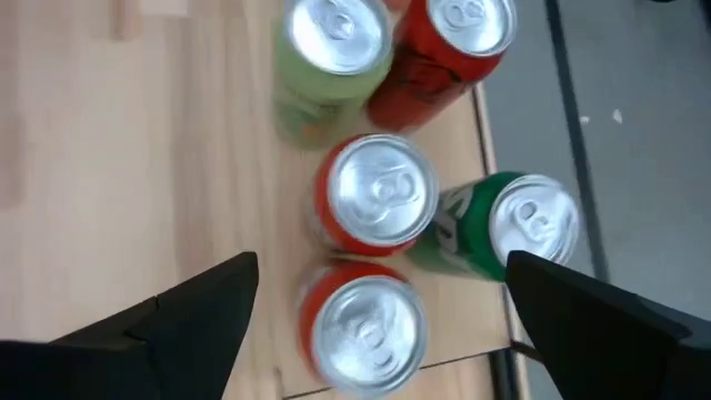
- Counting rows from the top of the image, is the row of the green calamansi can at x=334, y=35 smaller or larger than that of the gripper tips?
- smaller
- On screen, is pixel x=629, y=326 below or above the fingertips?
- below
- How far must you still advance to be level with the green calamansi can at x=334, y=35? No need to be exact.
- 0.10 metres
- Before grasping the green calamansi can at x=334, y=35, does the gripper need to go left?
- yes
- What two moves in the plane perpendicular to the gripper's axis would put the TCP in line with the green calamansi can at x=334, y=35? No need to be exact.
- left: 0.02 metres; up: 0.07 metres
